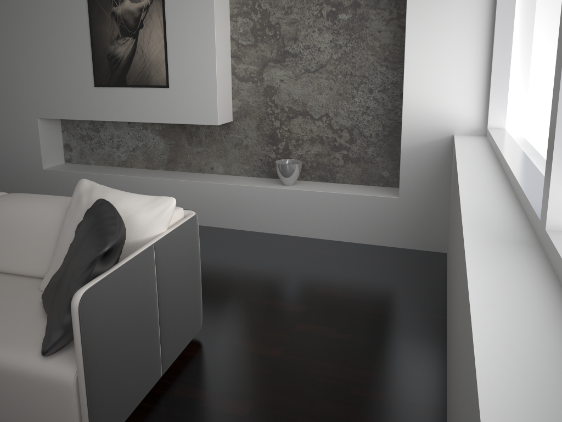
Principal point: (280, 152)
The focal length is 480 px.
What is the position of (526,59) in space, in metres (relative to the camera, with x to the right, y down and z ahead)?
(1.58, -0.60, 3.12)

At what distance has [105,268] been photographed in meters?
1.71

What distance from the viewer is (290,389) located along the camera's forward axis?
2078mm

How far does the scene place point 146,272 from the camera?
1.92 meters

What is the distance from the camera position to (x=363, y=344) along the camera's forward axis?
2.41 metres

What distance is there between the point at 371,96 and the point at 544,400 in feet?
10.3

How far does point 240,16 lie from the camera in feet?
13.1

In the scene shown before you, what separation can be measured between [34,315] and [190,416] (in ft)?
2.46

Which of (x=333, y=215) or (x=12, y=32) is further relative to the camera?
(x=12, y=32)

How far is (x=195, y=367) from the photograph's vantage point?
2235 mm

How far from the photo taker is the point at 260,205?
3925 mm

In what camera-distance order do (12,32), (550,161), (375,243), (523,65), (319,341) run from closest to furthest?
(550,161) < (319,341) < (523,65) < (375,243) < (12,32)

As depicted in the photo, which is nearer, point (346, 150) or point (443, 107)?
point (443, 107)

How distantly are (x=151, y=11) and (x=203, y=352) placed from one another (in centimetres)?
272

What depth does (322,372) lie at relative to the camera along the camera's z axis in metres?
2.19

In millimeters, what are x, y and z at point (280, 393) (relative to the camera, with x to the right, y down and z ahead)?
(-1, 1022, 2055)

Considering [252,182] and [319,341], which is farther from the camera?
[252,182]

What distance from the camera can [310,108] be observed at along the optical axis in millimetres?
3935

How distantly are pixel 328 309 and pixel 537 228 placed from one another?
1.55m

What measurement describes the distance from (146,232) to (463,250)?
130 centimetres

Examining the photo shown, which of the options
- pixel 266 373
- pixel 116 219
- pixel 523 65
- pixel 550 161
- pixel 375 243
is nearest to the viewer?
pixel 550 161

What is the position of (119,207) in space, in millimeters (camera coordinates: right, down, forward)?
(-710, 239, 2122)

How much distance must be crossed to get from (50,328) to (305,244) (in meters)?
2.21
